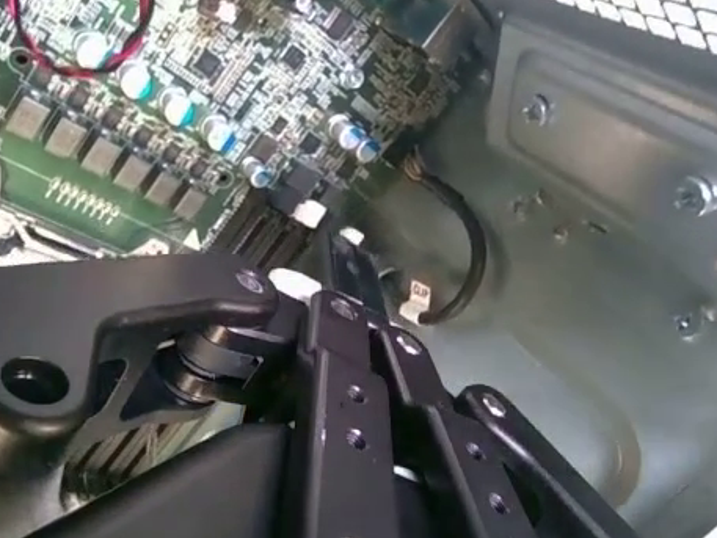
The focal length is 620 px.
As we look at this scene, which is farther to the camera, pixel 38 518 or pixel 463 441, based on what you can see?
pixel 463 441

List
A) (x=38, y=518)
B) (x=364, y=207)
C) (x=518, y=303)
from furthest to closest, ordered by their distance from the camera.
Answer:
(x=364, y=207) → (x=518, y=303) → (x=38, y=518)

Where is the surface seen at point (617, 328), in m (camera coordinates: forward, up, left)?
(0.162, -0.015, -0.066)

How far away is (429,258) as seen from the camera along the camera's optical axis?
0.21 metres

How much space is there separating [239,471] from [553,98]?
11.4 cm

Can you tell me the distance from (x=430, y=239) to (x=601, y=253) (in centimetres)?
5.9

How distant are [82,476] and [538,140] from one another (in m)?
0.20

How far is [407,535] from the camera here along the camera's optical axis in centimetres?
7.9

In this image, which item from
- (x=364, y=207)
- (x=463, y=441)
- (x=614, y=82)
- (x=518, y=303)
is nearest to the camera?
(x=463, y=441)

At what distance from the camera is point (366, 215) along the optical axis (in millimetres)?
232

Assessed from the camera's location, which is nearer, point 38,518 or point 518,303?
point 38,518

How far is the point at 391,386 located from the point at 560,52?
3.45 inches

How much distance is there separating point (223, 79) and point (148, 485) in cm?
13.8

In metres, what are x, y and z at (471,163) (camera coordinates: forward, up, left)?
(0.208, 0.034, -0.037)

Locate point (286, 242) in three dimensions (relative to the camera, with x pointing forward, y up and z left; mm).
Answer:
(218, 9, 25)

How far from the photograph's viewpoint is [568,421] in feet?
0.54

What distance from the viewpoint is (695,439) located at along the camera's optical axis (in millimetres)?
141

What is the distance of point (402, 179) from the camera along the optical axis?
0.744 ft

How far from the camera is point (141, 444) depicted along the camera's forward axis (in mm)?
239

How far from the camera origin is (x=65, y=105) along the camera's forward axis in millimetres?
161

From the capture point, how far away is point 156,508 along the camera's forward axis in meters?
0.06

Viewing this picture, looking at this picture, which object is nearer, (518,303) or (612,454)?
(612,454)

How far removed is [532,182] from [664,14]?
0.255 feet
